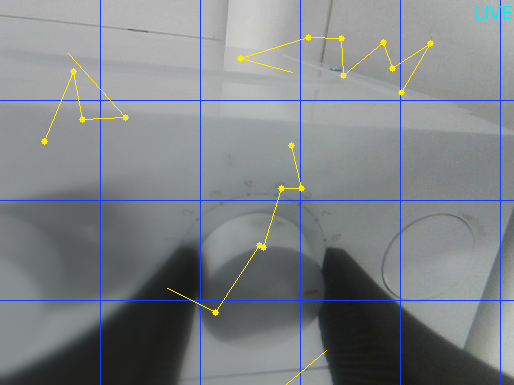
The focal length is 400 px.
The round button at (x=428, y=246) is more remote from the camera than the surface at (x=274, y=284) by 27 mm.
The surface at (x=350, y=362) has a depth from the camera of 93 mm.
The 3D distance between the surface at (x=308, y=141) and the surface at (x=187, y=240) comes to 45 mm.
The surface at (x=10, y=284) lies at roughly 96 mm from the camera.
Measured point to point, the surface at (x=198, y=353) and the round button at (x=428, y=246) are 83 mm apart.
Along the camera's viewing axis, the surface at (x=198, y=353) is 132 mm out.
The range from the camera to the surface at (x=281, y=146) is 112 mm.
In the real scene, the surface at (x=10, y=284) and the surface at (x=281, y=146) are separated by 75 mm, point to point.
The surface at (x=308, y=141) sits 113 mm from the camera.
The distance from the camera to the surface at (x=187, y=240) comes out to 116 mm.
